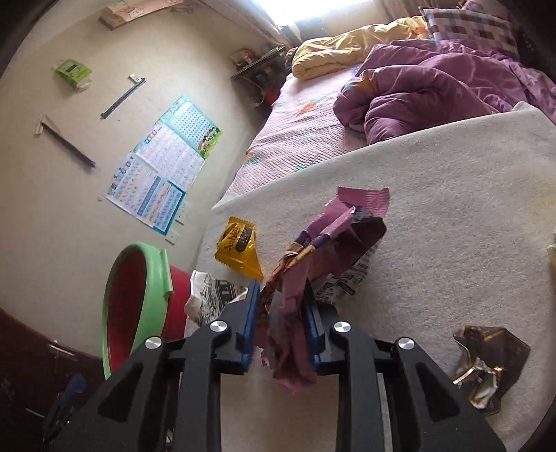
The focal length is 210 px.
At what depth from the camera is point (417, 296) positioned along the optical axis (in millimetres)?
113

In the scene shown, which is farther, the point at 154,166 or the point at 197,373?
the point at 154,166

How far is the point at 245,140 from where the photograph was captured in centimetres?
213.2

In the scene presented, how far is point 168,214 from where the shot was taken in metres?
1.42

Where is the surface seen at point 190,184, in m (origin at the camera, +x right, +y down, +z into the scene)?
(-0.705, -0.406, 1.586)

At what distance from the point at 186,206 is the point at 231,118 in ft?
3.62

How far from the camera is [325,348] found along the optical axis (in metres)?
0.07

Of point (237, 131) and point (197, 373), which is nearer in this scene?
point (197, 373)

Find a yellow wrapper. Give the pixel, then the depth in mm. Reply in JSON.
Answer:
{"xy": [240, 247], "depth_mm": 190}

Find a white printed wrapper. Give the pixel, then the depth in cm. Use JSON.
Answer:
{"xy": [212, 292], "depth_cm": 18.4}

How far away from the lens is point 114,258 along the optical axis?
106.0 centimetres

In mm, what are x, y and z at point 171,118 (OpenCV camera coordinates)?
(-875, -953, 1412)

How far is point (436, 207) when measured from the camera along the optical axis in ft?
0.43

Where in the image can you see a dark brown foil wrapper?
(487,362)

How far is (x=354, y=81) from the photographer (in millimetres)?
612

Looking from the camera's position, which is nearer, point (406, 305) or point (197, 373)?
point (197, 373)

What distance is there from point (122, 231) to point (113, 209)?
0.16 meters

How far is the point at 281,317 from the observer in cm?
10.4

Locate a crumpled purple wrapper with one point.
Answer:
[334,240]

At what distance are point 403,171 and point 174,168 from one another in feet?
5.44

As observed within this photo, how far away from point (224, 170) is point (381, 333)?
1.97m
